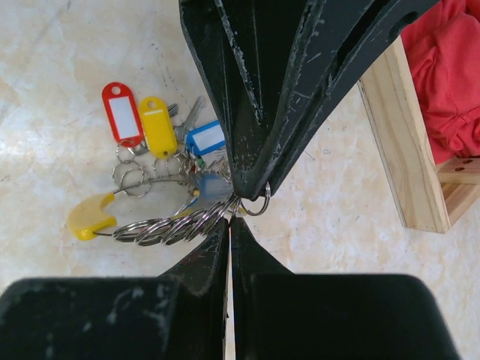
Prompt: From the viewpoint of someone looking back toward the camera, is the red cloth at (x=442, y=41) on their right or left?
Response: Left

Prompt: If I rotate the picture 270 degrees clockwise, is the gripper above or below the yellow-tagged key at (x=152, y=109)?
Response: Above

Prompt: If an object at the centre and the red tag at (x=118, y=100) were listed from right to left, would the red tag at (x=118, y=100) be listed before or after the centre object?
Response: After

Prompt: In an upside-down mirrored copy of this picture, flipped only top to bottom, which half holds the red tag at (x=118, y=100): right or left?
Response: Left

